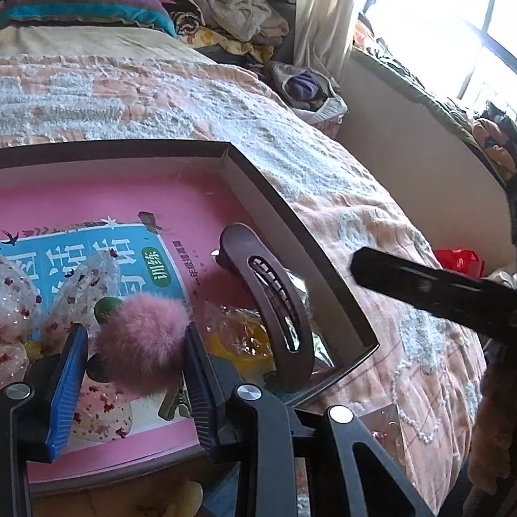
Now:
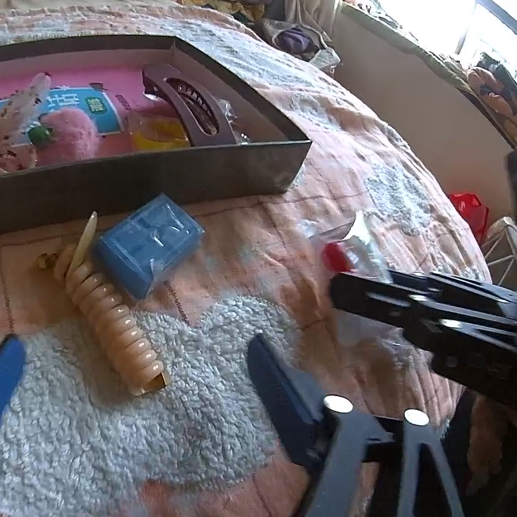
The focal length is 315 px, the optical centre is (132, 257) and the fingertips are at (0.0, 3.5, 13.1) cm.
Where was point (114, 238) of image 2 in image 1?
[223, 507]
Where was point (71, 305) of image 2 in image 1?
out of view
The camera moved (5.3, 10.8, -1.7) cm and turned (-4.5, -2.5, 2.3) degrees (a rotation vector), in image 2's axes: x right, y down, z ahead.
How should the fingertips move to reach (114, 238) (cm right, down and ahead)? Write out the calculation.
In image 1: (223, 507)
Lens distortion: too large to triangulate
Depth by eye ≈ 12.9 cm
Right of the camera = (x − centre x) × depth ÷ focal length = (114 − 132) × 12.9 ÷ 315 = -0.7 cm
Down from the camera = (y − centre y) × depth ÷ focal length = (238 − 257) × 12.9 ÷ 315 = -0.8 cm
Offset = (right, down, depth) − fingertips = (-0.7, -0.8, 12.9) − (0.0, 3.5, 13.1) = (-0.7, -4.3, -0.2) cm
Between the fingers? no
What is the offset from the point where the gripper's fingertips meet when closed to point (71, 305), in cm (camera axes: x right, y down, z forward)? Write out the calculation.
In image 1: out of view, so can't triangulate
Depth by eye ≈ 13.5 cm
Right of the camera = (x − centre x) × depth ÷ focal length = (71 − 132) × 13.5 ÷ 315 = -2.6 cm
Down from the camera = (y − centre y) × depth ÷ focal length = (305 − 257) × 13.5 ÷ 315 = 2.1 cm
Offset = (right, down, depth) − fingertips = (-2.6, 2.1, 13.5) − (0.0, 3.5, 13.1) = (-2.6, -1.4, 0.4) cm
Between the fingers? maybe
